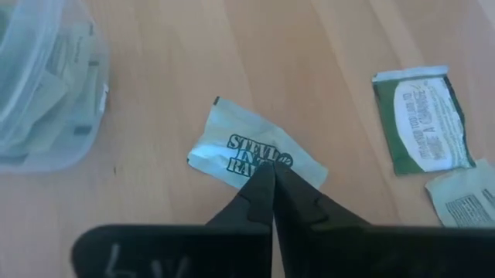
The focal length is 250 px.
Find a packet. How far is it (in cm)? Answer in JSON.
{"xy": [421, 116], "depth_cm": 11.9}
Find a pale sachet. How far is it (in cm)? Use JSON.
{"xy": [241, 142], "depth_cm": 11.1}
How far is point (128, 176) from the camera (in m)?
0.109
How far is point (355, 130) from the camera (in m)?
0.118
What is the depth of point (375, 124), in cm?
11.9
